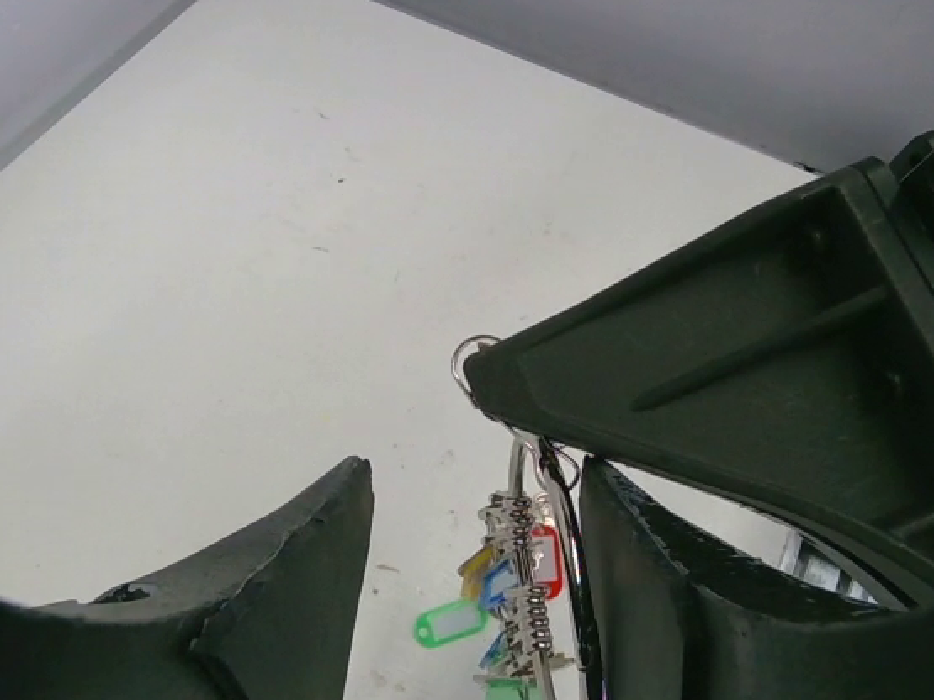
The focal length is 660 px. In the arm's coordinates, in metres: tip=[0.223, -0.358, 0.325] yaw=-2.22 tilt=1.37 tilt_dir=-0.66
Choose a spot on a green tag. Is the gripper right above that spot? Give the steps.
Green tag: pixel (453, 621)
Spot straight below the gripper: (457, 641)
Offset right in the image ≈ -0.003 m
Offset up in the image ≈ 0.012 m
Image right, in the arm's axes = (cos(yaw), sin(yaw)) = (cos(-2.22), sin(-2.22)) = (-0.605, -0.797)
Image up, in the arm's axes = (-sin(yaw), cos(yaw)) = (0.797, -0.605)
Move = offset right × image right + offset up × image up = -0.003 × (-0.605, -0.797) + 0.012 × (0.797, -0.605) = (0.011, -0.005) m
New position = tip + move = (0.223, -0.358) + (0.011, -0.005) = (0.234, -0.363) m
Distance to move = √(0.011² + (-0.005)²) = 0.012 m
Lined up (within 0.02 m)? 0.012 < 0.02, so yes
